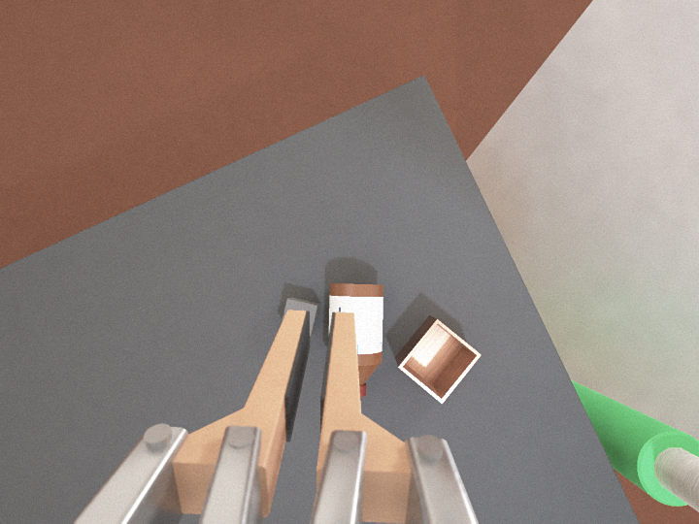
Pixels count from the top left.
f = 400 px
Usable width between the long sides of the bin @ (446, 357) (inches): 2 in
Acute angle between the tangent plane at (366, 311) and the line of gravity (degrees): 66°
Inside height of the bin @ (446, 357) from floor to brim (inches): 2 in
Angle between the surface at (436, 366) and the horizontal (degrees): 0°
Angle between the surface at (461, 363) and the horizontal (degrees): 90°
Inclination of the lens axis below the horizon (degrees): 86°
